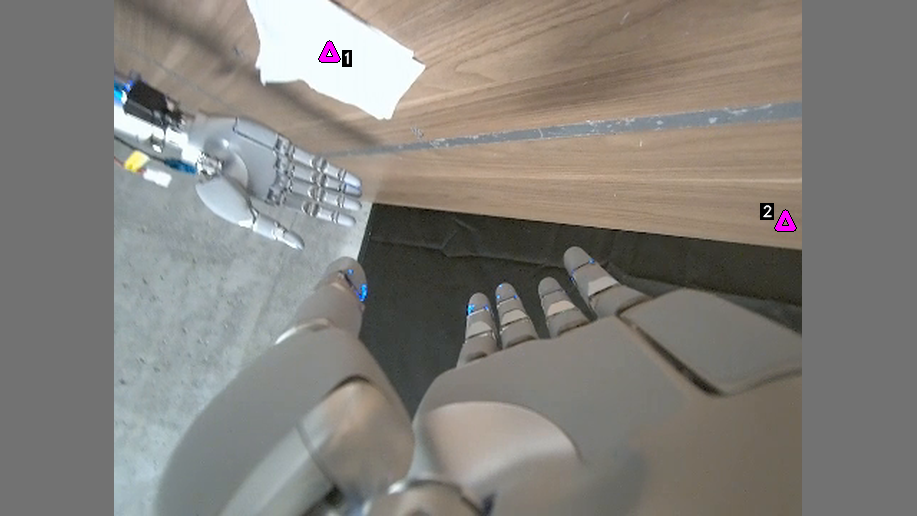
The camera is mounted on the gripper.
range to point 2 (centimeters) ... 33.8
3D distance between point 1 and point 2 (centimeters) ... 51.9
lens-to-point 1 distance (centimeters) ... 33.9
